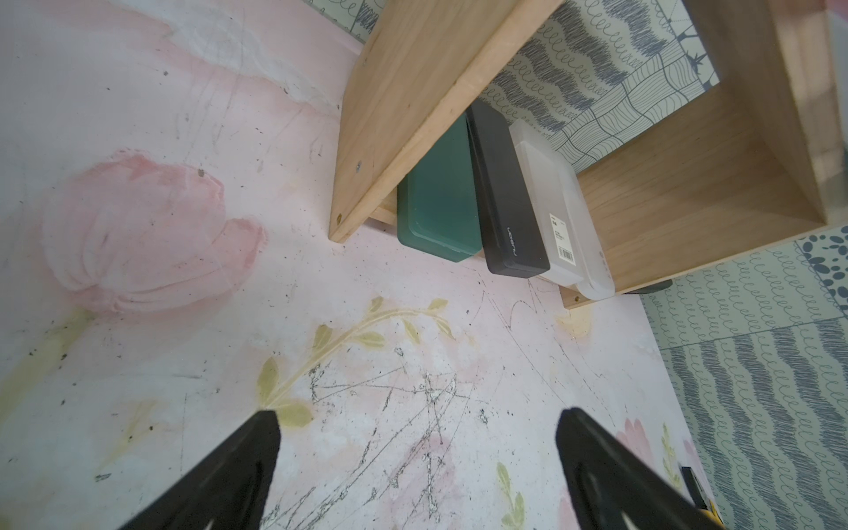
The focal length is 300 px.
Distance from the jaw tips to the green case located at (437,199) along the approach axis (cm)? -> About 16.5 cm.
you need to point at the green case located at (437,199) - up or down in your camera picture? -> Up.
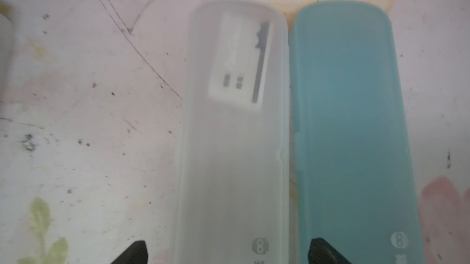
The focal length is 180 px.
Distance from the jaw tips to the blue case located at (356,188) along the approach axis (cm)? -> About 3.5 cm.
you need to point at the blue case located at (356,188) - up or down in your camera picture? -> Up.
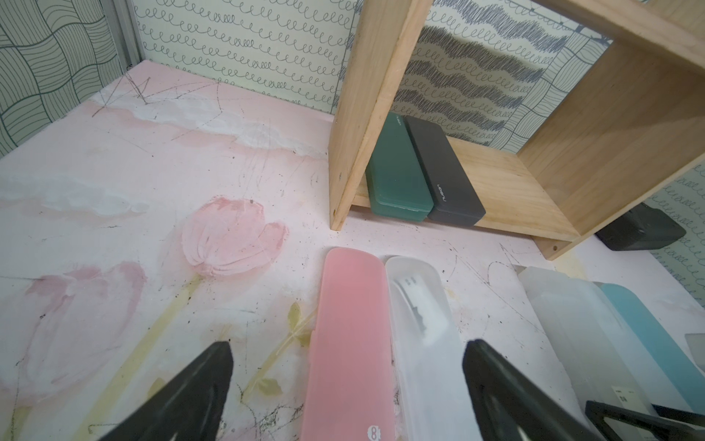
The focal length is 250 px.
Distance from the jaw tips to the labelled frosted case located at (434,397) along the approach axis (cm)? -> About 7.7 cm.
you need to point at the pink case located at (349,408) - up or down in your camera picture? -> Down.
